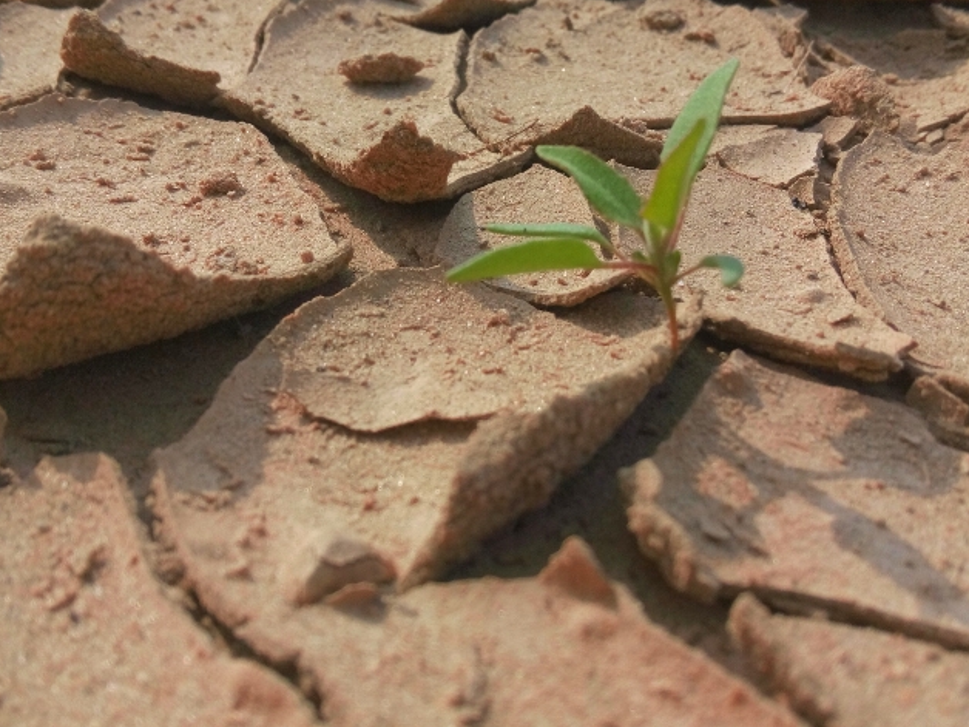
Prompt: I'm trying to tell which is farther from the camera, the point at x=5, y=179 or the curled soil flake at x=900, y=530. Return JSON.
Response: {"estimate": "point at x=5, y=179"}

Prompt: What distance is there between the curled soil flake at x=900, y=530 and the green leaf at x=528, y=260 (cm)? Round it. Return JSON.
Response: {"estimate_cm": 7}

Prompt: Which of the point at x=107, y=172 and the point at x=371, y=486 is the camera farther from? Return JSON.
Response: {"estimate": "point at x=107, y=172"}

